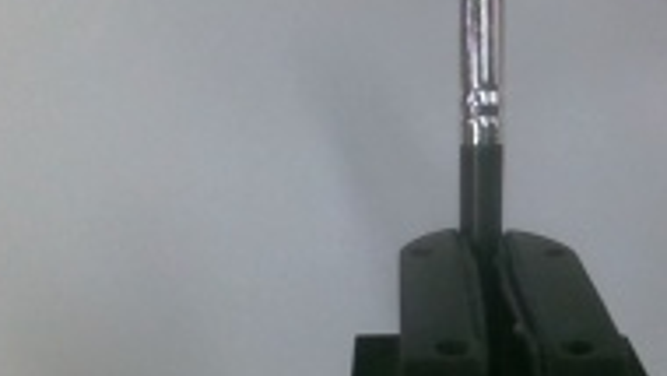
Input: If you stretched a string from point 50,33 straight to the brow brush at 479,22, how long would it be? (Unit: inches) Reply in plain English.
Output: That's roughly 6.9 inches.
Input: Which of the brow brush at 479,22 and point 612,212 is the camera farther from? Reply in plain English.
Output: I'd go with point 612,212.
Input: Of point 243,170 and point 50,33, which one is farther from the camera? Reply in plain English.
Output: Looks like point 50,33.
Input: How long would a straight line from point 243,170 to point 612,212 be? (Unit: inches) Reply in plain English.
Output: ~3.6 inches
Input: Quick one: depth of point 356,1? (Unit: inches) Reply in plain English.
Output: Approximately 8.4 inches.
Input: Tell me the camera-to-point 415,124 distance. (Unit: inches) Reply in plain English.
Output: 7.7 inches.
